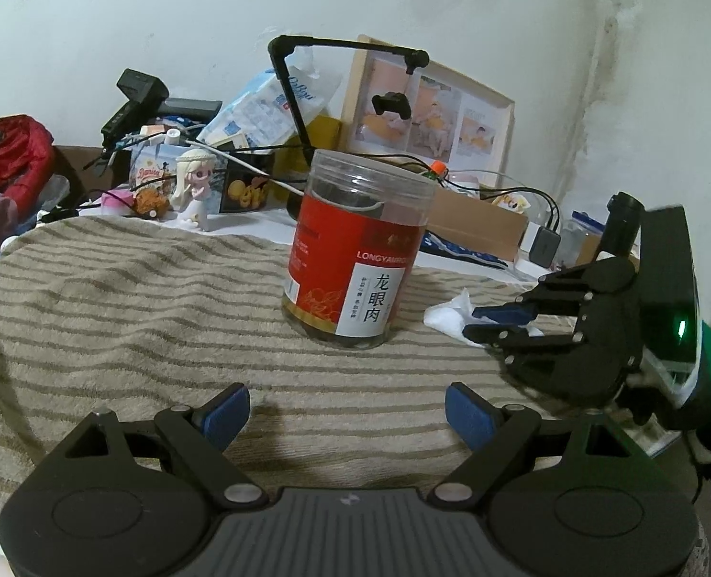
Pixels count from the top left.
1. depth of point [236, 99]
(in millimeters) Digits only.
417
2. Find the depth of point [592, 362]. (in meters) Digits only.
0.179
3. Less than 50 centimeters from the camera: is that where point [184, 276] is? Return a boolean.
True
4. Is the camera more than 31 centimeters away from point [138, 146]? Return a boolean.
True
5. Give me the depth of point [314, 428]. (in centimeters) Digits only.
16.3
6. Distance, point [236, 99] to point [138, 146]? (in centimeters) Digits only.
14.8
